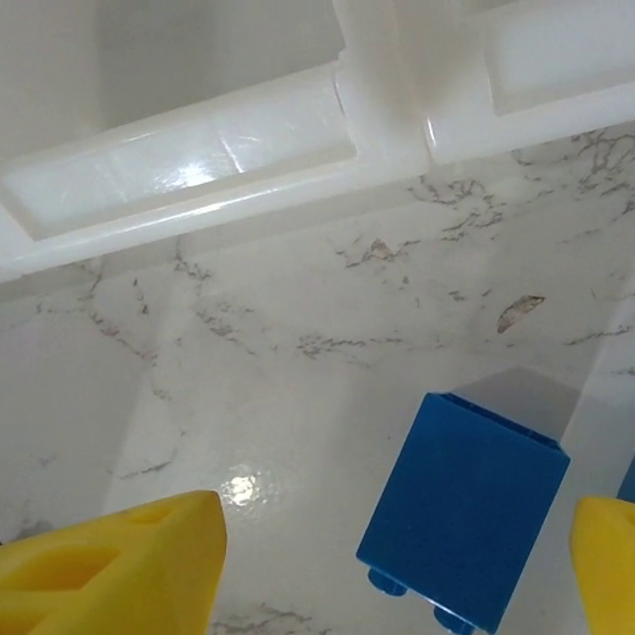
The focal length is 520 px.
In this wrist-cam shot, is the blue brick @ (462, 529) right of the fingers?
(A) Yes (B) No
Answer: A
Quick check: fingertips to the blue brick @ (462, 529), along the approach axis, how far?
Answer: 0.3 inches
